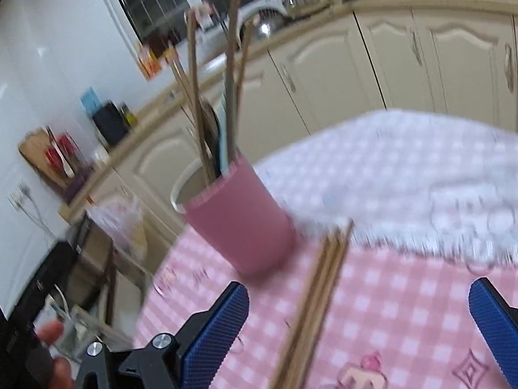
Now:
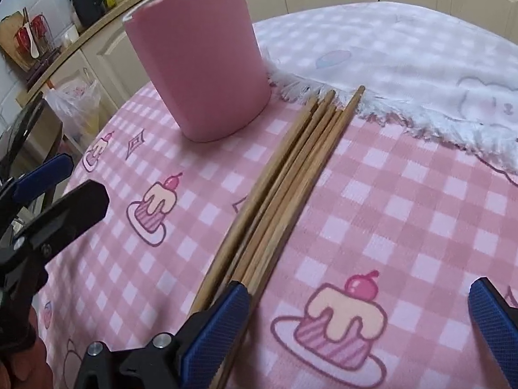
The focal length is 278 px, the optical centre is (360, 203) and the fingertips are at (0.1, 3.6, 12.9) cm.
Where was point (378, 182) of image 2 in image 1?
[375, 293]
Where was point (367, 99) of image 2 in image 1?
[361, 230]
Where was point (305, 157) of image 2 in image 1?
[324, 282]
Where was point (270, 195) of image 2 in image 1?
[308, 313]
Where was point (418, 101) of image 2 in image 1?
[399, 222]
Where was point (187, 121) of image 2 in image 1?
[239, 263]
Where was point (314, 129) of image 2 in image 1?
[328, 260]
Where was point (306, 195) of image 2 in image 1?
[330, 310]
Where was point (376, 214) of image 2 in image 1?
[376, 316]
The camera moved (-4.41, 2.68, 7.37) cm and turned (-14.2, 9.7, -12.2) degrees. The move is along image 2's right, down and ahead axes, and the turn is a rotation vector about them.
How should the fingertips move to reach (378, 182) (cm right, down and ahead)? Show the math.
Match in image 1: (375, 293)
Lens distortion: small
Corrected for the turn = (375, 293) rotated by (14.2, -9.7, 12.2) degrees = (317, 218)
Shift in x = 317 − 378 = -61 px
Pixels from centre = 317 − 360 = -43 px
Depth = (focal length × move right − pixels from centre × move ahead) / shift = (278 × (-4.41) − (-43) × 7.37) / (-61) = (-1225.98 − (-316.91)) / (-61) = -909.07 / (-61) = 14.9 cm
Right of the camera = (x − centre x) × depth / focal length = (378 − 360) × 14.9 / 278 = 1.0 cm
Down from the camera = (y − centre y) × depth / focal length = (182 − 203) × 14.9 / 278 = -1.1 cm
Offset = (right, down, depth) − fingertips = (1.0, -1.1, 14.9) − (0.1, 3.6, 12.9) = (0.9, -4.7, 2.0) cm
Between the fingers? no
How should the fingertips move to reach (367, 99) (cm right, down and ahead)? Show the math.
Match in image 1: (361, 230)
Lens distortion: too large to triangulate
Depth ≈ 17.6 cm
Right of the camera ≈ 0.5 cm
Down from the camera ≈ -6.9 cm
Offset = (right, down, depth) − fingertips = (0.5, -6.9, 17.6) − (0.1, 3.6, 12.9) = (0.4, -10.5, 4.7) cm
Between the fingers? no
